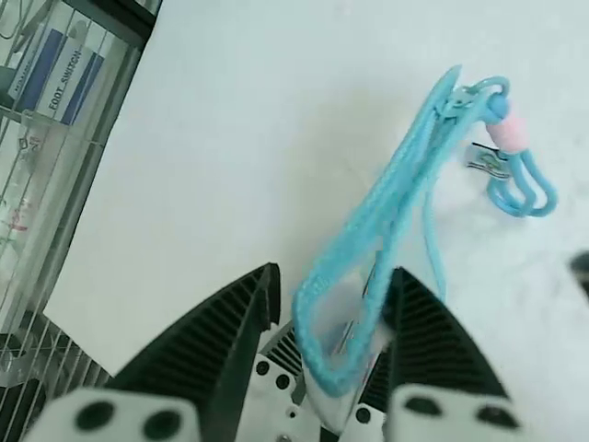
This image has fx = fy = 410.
Prompt: Please determine whether the surface at (381, 133) is closer to the camera than the surface at (95, 227). True or false?
Response: True

Prompt: What's the distance from my viewpoint to the surface at (125, 130), in centimetres?
Response: Approx. 53.7 cm

Prompt: what is distance of the surface at (495, 192) to the camera
I need it in centimetres.
Response: Approx. 29.5 cm

Prompt: From this vantage point, how far off is the surface at (514, 196), in centimetres?
Response: Approx. 29.0 cm

Prompt: closer to camera: the surface at (326, 306) or the surface at (288, 141)?
Response: The surface at (326, 306)

Prompt: Q: distance between the surface at (125, 130) and the surface at (381, 133), in centimetres?
Response: Approx. 35.3 cm

Prompt: Can you measure the surface at (95, 227) to the surface at (514, 196), in centimetres?
Response: Approx. 47.2 cm

